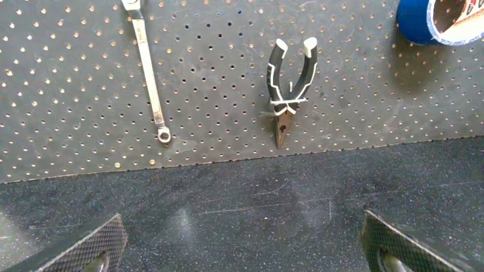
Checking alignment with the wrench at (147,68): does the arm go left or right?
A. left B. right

A

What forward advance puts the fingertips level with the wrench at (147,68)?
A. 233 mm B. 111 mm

A

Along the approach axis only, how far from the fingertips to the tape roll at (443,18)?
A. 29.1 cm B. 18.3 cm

A

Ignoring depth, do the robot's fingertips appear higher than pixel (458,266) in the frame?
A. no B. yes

B

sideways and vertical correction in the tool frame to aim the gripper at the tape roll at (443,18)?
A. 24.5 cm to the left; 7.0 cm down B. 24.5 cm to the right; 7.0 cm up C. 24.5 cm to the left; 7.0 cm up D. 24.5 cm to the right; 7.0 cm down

B

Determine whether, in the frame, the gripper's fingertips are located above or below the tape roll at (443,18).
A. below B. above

A

